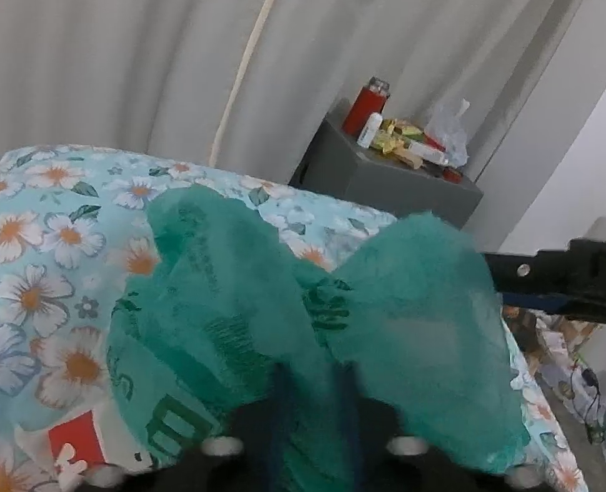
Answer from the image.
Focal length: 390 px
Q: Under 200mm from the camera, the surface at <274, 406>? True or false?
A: true
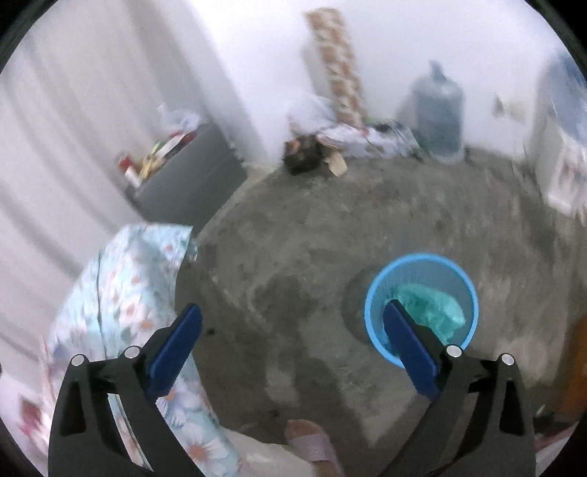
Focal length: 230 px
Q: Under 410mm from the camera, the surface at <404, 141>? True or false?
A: false
